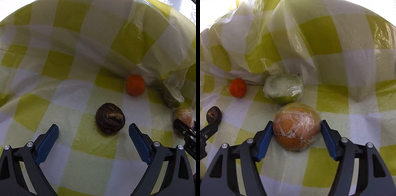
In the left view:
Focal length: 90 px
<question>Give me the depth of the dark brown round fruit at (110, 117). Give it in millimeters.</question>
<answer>112 millimeters</answer>
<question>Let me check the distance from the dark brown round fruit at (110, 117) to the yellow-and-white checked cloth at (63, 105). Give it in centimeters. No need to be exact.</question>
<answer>7 centimeters</answer>
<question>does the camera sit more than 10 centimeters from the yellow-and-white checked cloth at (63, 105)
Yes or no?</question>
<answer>yes</answer>
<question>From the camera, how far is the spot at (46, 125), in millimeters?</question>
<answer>115 millimeters</answer>
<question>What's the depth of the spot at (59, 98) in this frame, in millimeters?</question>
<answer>144 millimeters</answer>
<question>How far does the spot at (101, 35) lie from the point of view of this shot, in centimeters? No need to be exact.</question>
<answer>12 centimeters</answer>
